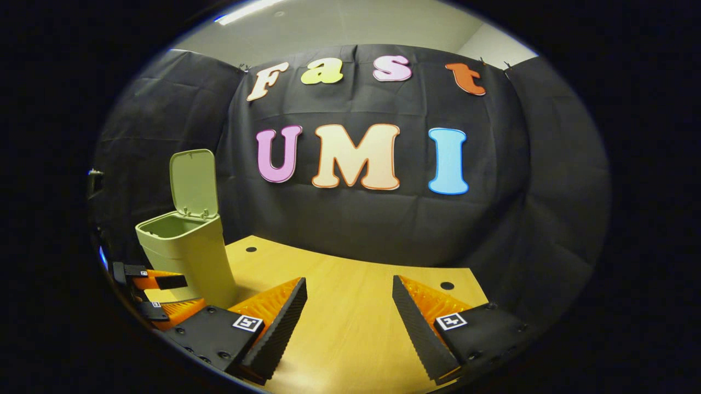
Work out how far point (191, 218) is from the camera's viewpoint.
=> 0.336 m
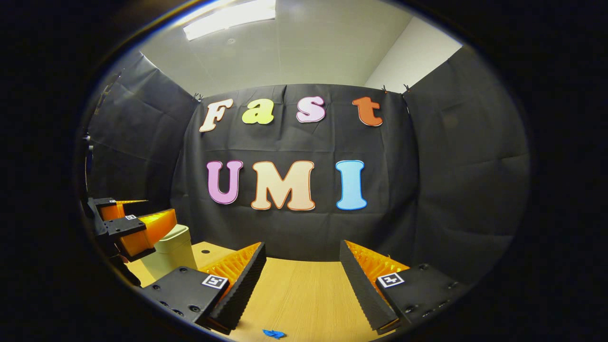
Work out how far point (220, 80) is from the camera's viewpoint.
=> 1.425 m
